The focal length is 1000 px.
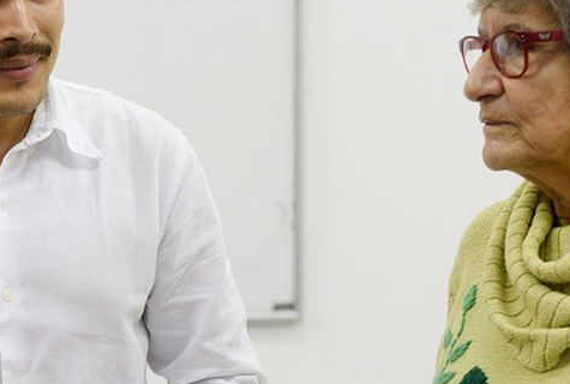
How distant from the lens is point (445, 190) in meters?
3.04

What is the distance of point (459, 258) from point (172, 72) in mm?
1378

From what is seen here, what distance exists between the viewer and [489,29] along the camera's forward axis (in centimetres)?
144

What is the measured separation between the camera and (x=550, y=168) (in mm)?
1434

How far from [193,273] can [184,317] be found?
7 cm

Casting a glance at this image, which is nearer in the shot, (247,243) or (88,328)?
(88,328)

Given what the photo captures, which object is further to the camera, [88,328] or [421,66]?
[421,66]

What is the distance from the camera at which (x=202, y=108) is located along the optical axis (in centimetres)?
284

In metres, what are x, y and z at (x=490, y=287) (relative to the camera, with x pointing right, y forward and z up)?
(0.30, 1.51, -0.14)

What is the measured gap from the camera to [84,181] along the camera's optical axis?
158 centimetres

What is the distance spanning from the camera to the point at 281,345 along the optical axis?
2954 millimetres

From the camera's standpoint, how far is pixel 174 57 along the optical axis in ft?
9.23

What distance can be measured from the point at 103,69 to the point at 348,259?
0.91m

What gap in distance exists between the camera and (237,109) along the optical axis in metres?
2.86

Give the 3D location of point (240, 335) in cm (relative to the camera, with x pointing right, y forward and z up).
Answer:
(-7, 168, -24)

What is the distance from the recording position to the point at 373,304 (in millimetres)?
3017

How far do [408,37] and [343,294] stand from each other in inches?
30.6

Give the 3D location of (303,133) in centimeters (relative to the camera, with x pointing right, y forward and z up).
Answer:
(5, 293, 17)

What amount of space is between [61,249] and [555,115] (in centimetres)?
74

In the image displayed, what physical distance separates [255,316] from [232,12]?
0.87m

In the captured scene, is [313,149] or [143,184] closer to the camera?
[143,184]
